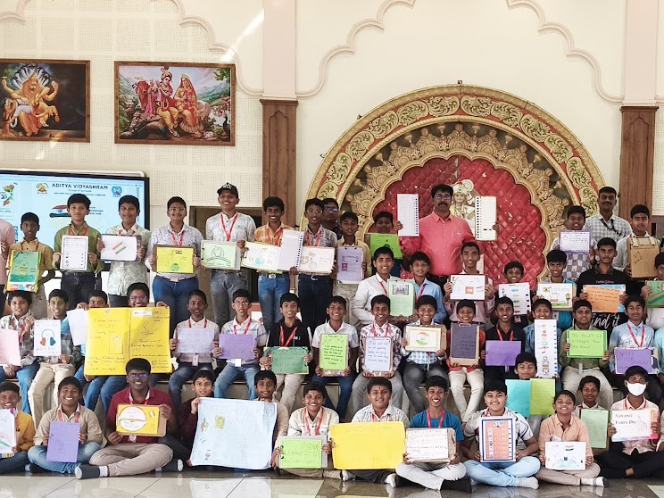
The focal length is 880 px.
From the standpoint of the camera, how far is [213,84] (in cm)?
1278

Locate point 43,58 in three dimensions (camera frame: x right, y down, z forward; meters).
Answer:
(-4.03, -2.69, 12.92)

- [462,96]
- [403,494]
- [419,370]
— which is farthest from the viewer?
[462,96]

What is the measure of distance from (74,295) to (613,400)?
16.3ft

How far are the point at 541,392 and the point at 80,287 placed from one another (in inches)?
169

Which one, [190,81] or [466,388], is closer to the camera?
[466,388]

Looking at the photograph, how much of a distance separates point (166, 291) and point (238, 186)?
15.4 ft

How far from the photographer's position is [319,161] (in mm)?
12689

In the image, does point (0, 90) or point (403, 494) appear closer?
point (403, 494)

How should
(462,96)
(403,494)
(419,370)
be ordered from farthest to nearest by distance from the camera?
1. (462,96)
2. (419,370)
3. (403,494)

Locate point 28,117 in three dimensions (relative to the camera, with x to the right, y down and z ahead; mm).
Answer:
(-4245, -1860, 12939)

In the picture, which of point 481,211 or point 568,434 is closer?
point 568,434

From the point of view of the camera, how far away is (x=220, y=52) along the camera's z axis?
12.7 metres

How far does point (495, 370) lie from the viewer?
7586mm

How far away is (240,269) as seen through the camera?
27.4 ft

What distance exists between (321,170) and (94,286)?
4.75 meters

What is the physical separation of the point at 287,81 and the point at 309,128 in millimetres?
715

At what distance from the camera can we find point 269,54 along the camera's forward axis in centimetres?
1263

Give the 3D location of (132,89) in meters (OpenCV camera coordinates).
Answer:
(-2.80, -2.27, 12.87)

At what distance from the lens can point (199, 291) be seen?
7870 mm

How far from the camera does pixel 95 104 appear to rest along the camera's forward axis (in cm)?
1290

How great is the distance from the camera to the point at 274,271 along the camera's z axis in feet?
26.8

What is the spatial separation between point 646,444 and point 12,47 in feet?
33.9
